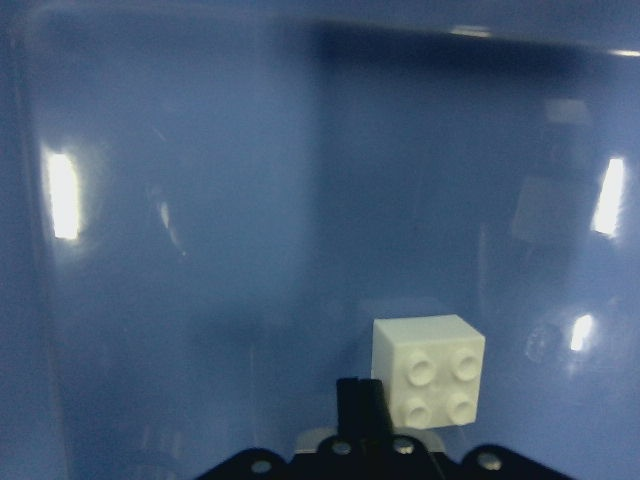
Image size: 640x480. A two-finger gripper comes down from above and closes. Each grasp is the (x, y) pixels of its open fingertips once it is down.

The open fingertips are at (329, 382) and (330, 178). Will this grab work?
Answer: No

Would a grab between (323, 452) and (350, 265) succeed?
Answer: No

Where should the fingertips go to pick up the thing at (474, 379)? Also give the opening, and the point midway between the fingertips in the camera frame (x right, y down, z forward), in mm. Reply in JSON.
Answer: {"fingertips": [[321, 356], [500, 361]], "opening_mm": 69, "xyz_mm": [33, 41, 164]}

